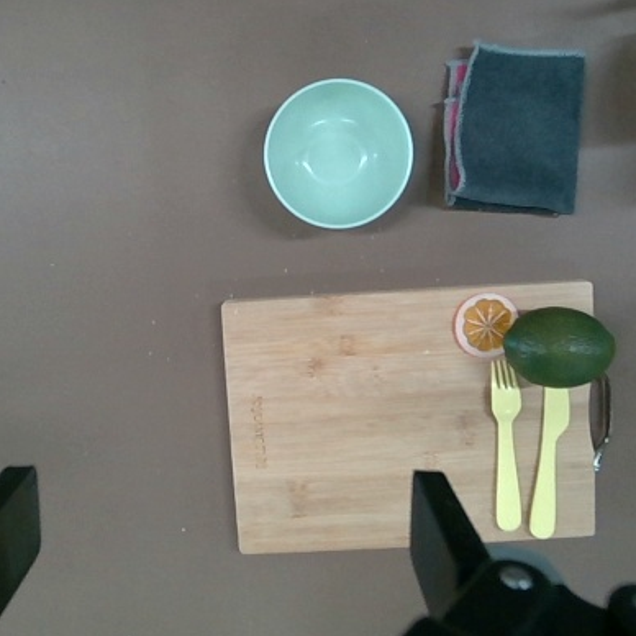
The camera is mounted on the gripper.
Suppose two grippers wait at opposite side edges of the image. Which one, right or left, has the shorter reach to the grey cloth at (x=515, y=127)? -> right
Suppose a robot must pull the grey cloth at (x=515, y=127), not push it, so it lines up with the image centre. Which side of the grey cloth at (x=515, y=127) should the gripper hold, right or left? -> left
